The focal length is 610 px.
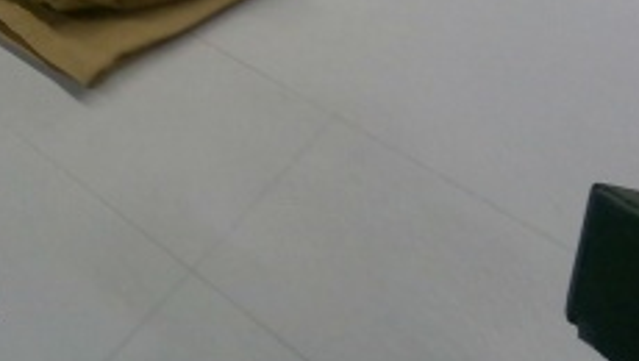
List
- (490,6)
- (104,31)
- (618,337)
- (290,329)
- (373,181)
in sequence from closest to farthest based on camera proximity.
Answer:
(618,337) → (290,329) → (373,181) → (104,31) → (490,6)

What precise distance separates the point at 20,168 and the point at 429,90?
179mm

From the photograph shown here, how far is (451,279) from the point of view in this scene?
0.228m

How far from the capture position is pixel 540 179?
0.254 m

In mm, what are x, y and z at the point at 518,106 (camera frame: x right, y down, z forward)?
(83, -32, 274)

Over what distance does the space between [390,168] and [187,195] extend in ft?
0.271

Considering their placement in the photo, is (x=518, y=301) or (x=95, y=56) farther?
(x=95, y=56)

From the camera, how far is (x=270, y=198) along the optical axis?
0.785 feet

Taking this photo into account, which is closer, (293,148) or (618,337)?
(618,337)

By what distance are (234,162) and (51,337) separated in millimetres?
97

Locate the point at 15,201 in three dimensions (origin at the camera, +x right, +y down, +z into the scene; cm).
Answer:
(-12.3, 0.9, 22.8)

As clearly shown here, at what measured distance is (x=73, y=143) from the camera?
24.5 centimetres

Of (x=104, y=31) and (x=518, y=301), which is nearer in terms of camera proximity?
(x=518, y=301)

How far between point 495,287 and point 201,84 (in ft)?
0.480

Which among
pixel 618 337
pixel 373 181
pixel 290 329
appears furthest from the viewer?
pixel 373 181

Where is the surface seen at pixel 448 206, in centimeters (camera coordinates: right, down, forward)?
(4.8, 1.0, 24.4)

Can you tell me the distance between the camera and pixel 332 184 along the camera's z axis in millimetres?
245

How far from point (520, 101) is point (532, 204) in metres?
0.052

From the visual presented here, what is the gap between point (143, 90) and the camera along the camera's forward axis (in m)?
0.263

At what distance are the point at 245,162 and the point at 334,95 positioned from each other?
53 mm

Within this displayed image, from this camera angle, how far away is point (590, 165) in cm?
26.0

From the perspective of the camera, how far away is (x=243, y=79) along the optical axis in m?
0.272

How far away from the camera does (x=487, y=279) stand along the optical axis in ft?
0.751
